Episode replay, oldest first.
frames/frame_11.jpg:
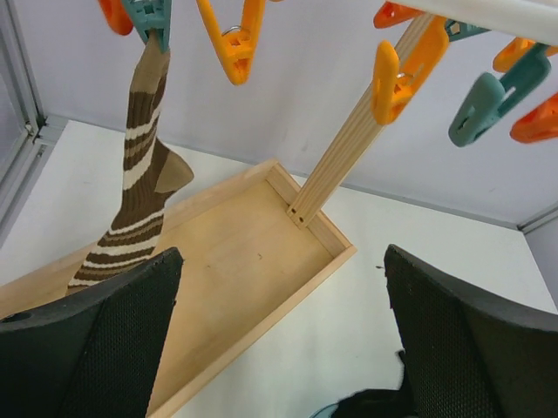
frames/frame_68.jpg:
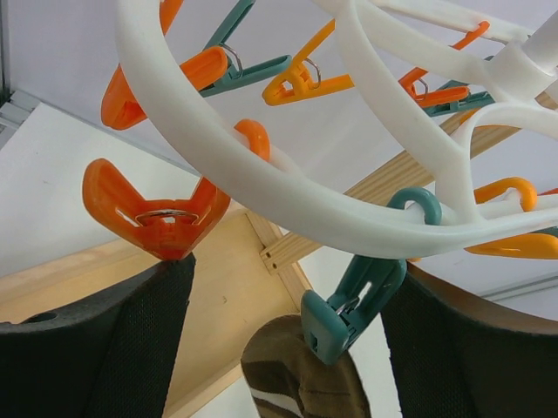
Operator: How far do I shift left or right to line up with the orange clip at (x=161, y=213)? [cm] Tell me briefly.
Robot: Around 3.9 cm left.
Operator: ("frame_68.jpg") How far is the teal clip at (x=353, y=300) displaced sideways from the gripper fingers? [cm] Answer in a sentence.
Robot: It comes to 2.5 cm right.
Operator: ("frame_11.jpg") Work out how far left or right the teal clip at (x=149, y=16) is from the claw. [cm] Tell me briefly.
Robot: Around 6.6 cm left.
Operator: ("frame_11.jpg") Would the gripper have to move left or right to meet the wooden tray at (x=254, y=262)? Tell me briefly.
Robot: Looks like left.
